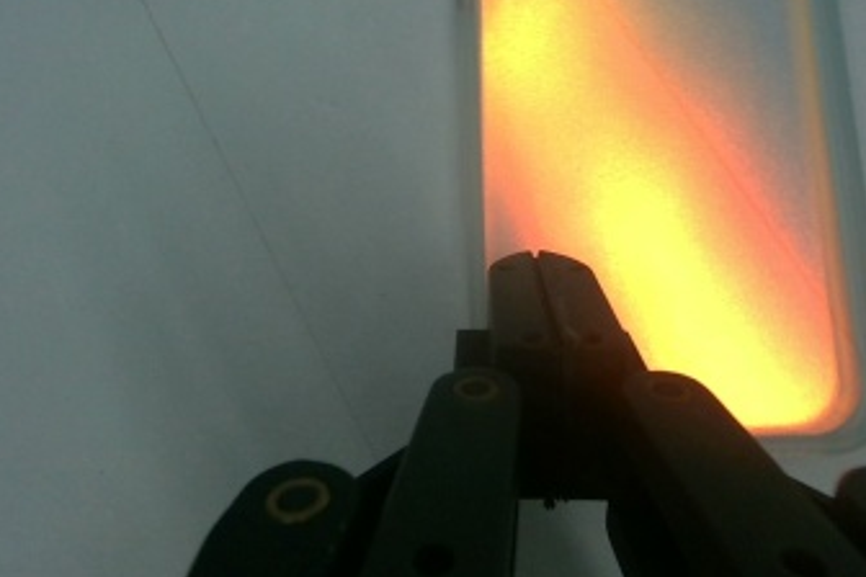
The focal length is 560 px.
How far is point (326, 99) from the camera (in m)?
0.129
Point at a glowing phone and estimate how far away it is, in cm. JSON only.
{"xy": [673, 158], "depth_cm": 11.7}
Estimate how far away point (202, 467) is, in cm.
12.0
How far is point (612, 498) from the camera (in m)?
0.075
